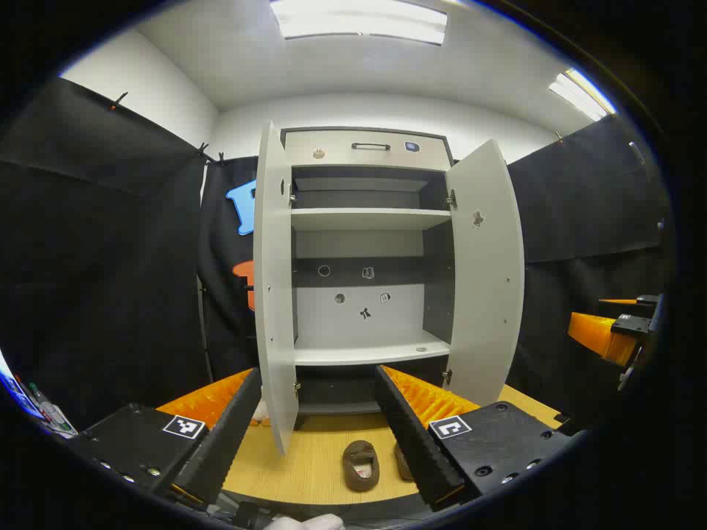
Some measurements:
I want to know how far point (276,201) is from the camera.
Options: 218 mm | 425 mm
425 mm
I want to know how far point (164,226) is from the camera.
Options: 774 mm | 468 mm | 283 mm
774 mm
I want to know how far point (251,352) is from the camera.
Options: 1937 mm | 1116 mm | 3364 mm | 5841 mm
1116 mm
